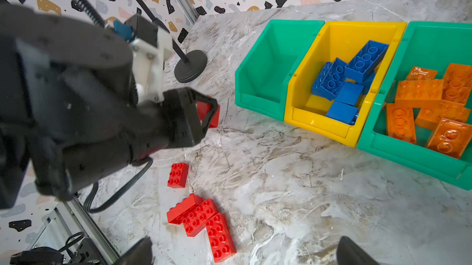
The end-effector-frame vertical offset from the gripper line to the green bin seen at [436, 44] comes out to three inches up.
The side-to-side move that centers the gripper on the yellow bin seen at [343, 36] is seven inches right.
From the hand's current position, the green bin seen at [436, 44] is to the right.
